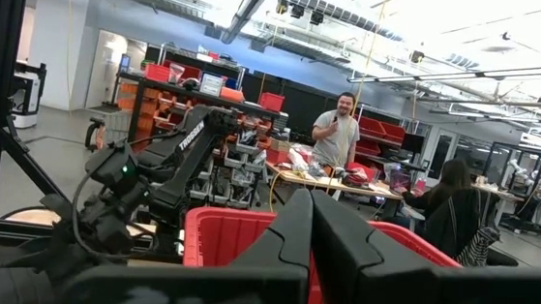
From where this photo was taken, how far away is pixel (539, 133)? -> ~5.07 m
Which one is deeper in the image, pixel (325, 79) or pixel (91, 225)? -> pixel (325, 79)
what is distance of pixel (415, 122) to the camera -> ~5.38 m
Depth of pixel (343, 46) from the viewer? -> ~5.02 m
